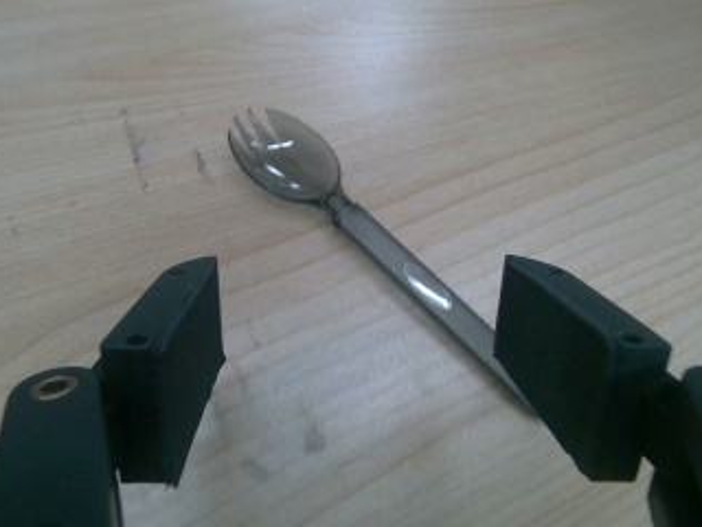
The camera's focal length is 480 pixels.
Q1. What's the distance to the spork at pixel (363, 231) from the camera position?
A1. It's 156 mm away.

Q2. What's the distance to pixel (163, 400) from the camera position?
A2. It's 68 mm away.

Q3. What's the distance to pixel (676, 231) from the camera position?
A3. It's 183 mm away.

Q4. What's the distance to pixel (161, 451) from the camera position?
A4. It's 70 mm away.

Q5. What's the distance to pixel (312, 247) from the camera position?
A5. It's 157 mm away.

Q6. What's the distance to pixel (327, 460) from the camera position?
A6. It's 124 mm away.

